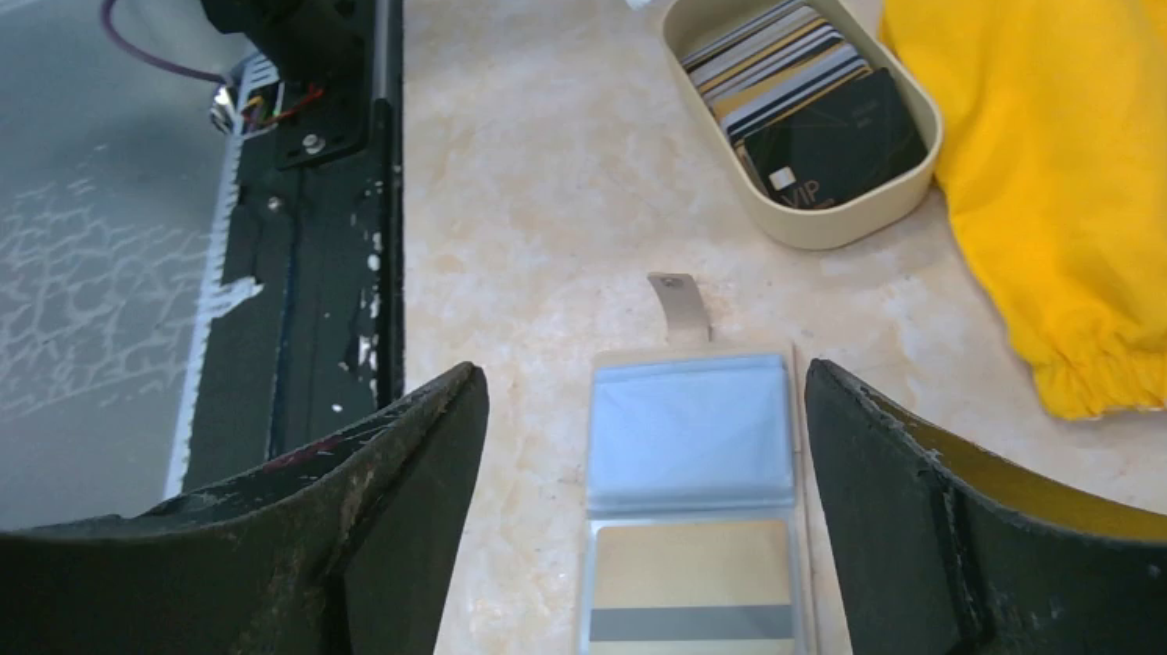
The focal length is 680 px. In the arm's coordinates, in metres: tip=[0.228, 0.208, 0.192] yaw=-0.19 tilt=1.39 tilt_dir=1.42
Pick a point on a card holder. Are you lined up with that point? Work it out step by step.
Card holder: pixel (698, 552)
Going straight down, the gripper lands at: (728, 522)
Gap right in the image ~ -0.014 m
Gap up in the image ~ -0.013 m
Image right, in the arm's axes = (cos(yaw), sin(yaw)) = (cos(-0.19), sin(-0.19)) = (0.982, -0.189)
Image up, in the arm's axes = (-sin(yaw), cos(yaw)) = (0.189, 0.982)
Move = gap right * image right + gap up * image up = -0.014 * (0.982, -0.189) + (-0.013) * (0.189, 0.982) = (-0.016, -0.010) m
Target = tip + move = (0.228, 0.208) + (-0.016, -0.010) = (0.212, 0.198) m
Distance to move = sqrt((-0.016)**2 + (-0.010)**2) = 0.019 m
Lined up (within 0.02 m)? 0.019 < 0.02, so yes
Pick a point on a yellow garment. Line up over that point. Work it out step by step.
Yellow garment: pixel (1103, 28)
Going straight down, the gripper lands at: (728, 522)
Gap right in the image ~ 0.184 m
Gap up in the image ~ 0.190 m
Image right, in the arm's axes = (cos(yaw), sin(yaw)) = (cos(-0.19), sin(-0.19)) = (0.982, -0.189)
Image up, in the arm's axes = (-sin(yaw), cos(yaw)) = (0.189, 0.982)
Move = gap right * image right + gap up * image up = 0.184 * (0.982, -0.189) + 0.190 * (0.189, 0.982) = (0.217, 0.152) m
Target = tip + move = (0.228, 0.208) + (0.217, 0.152) = (0.445, 0.360) m
Distance to move = sqrt(0.217**2 + 0.152**2) = 0.265 m
Lined up to begin with (within 0.02 m)? 0.265 >= 0.02, so no
